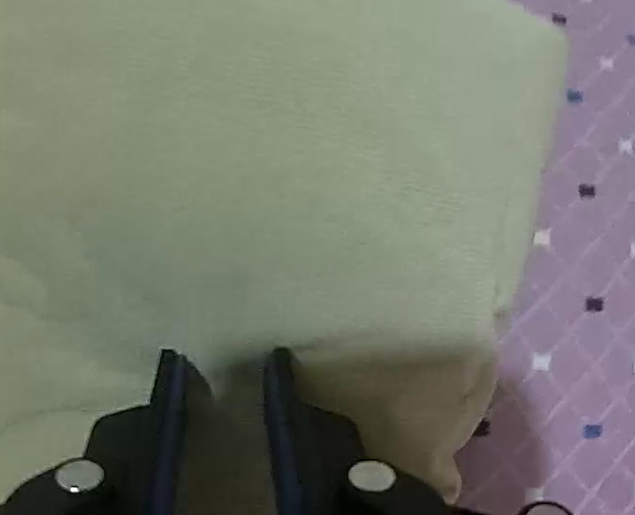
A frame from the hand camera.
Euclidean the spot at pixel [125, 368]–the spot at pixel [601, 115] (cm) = 25.5
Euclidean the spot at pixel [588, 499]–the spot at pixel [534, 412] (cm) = 4.4
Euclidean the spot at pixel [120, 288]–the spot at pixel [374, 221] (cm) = 5.9
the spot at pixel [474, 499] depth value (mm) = 200
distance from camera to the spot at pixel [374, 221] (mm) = 129
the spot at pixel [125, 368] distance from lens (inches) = 5.0
